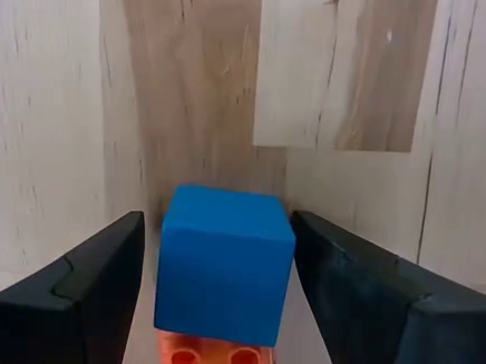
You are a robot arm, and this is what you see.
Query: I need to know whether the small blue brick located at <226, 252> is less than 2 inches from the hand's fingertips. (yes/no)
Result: yes
